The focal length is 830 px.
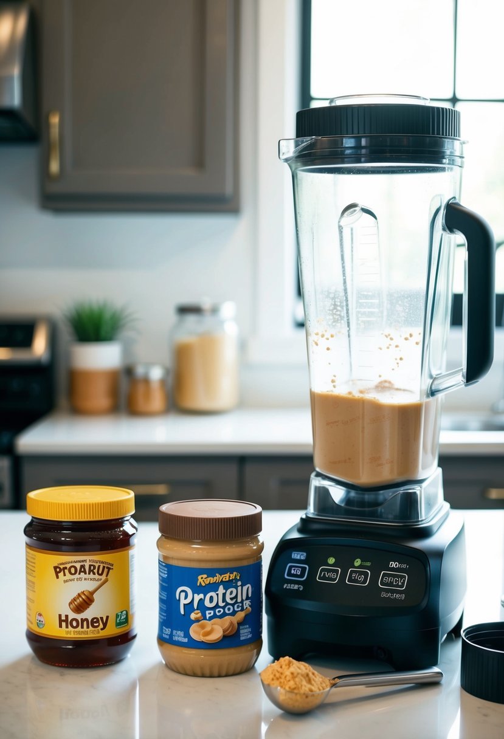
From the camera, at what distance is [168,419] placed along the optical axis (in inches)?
94.2

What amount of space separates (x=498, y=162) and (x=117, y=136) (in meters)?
1.27

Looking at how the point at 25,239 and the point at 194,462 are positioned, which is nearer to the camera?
the point at 194,462

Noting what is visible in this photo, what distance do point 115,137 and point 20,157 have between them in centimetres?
47

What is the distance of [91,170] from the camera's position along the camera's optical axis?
2297 millimetres

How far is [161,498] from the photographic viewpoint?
206 centimetres

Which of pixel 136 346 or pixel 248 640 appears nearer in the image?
pixel 248 640

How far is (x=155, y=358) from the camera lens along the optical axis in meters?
2.69

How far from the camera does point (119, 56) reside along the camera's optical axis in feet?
7.43

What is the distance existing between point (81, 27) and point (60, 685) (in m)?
1.98

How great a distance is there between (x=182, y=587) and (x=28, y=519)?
595 mm

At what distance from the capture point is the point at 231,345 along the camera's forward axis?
2471mm

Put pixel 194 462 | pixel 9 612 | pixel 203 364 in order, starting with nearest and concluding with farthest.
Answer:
pixel 9 612
pixel 194 462
pixel 203 364

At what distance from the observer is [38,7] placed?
2.36m

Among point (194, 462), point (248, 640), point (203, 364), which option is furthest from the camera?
point (203, 364)

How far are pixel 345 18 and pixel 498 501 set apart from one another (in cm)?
161

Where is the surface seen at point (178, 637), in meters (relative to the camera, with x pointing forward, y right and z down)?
(0.72, -0.06, 0.23)

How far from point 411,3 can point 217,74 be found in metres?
0.81

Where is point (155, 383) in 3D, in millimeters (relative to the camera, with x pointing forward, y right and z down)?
(2445, -285, 40)

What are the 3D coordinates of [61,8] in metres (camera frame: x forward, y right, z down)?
(2.25, -0.52, -0.98)

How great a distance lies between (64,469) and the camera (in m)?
2.04

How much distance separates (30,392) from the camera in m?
2.46
